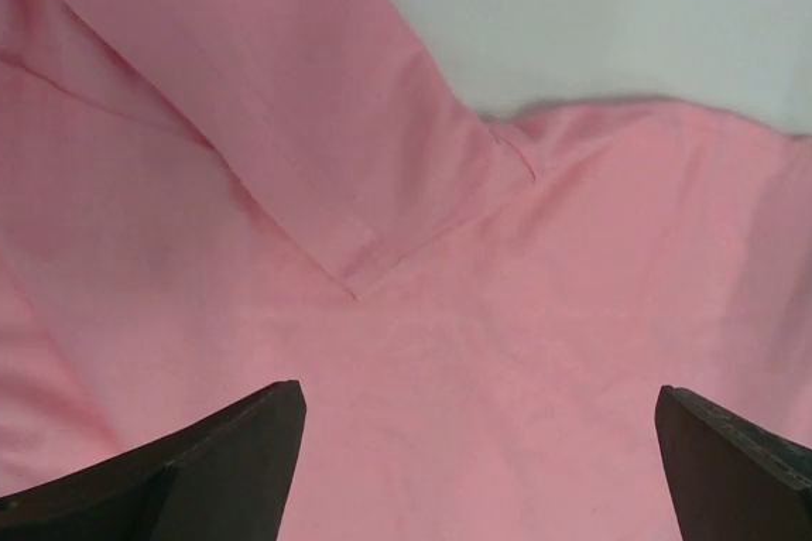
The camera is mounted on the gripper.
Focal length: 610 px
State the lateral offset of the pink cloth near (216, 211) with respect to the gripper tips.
3.3 inches to the left
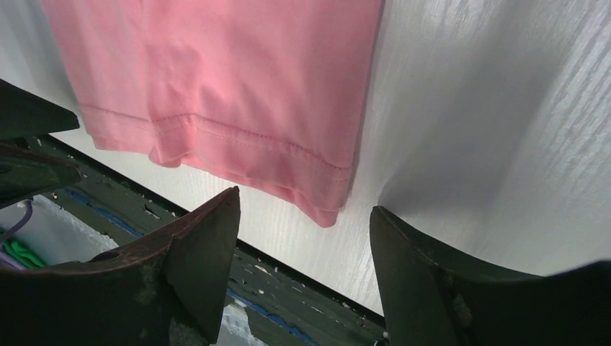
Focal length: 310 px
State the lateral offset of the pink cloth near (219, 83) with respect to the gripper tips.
1.6 inches to the left
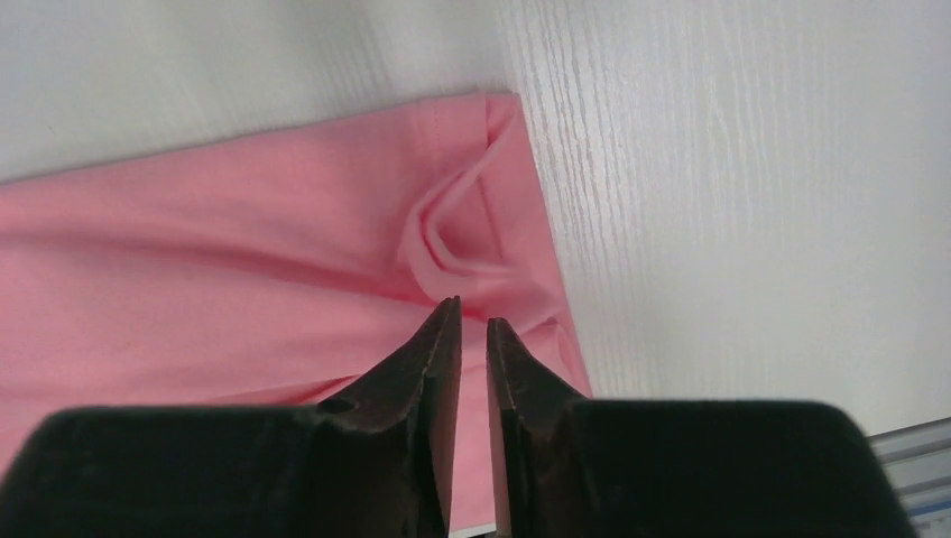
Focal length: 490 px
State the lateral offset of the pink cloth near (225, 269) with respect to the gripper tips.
3.9 inches to the left
